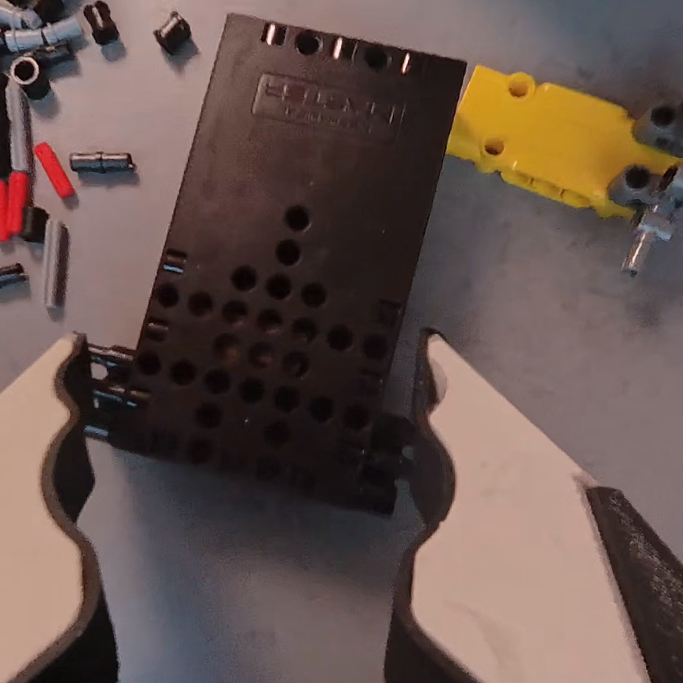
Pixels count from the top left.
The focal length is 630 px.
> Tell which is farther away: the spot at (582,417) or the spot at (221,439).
The spot at (582,417).
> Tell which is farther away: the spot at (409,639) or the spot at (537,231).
The spot at (537,231).
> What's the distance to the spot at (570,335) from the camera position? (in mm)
170 millimeters.
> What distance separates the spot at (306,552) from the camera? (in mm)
157 millimeters.
